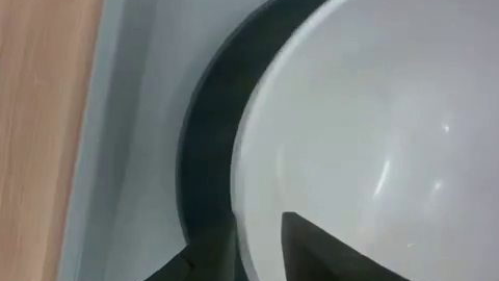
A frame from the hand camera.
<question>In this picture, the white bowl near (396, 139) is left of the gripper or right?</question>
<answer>Right.</answer>
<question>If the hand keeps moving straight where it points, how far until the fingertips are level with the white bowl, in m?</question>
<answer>0.070 meters.</answer>
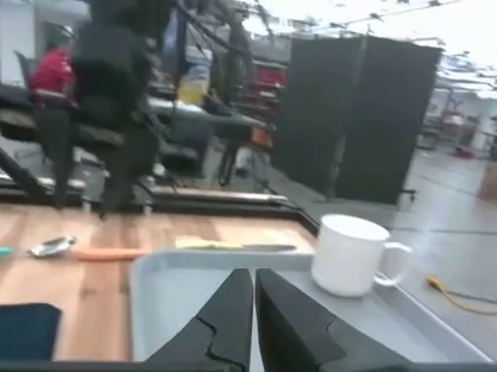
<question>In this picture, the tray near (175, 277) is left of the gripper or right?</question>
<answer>Left.</answer>
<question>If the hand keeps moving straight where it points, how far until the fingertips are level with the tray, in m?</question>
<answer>0.345 meters.</answer>
